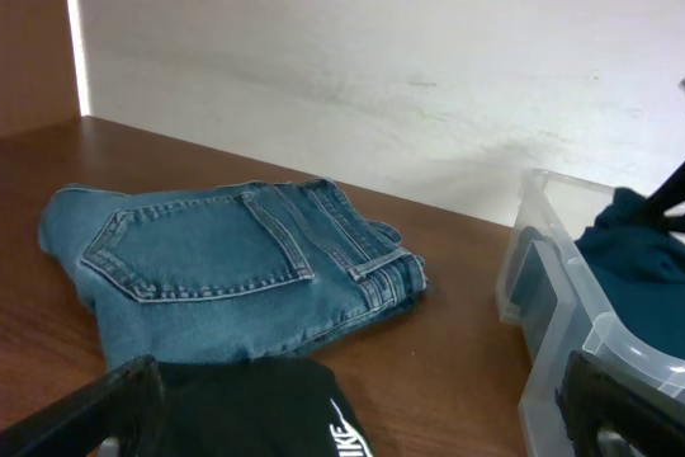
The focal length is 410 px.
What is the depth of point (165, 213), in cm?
35.0
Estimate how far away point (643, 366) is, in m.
0.191
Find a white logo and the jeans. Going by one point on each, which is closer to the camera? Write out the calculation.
White logo: at (353, 438), depth ~ 23.1 cm
Jeans: at (231, 273), depth ~ 31.1 cm
Comparison: 23.1 < 31.1
Closer to the camera: white logo
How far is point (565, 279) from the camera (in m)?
0.276
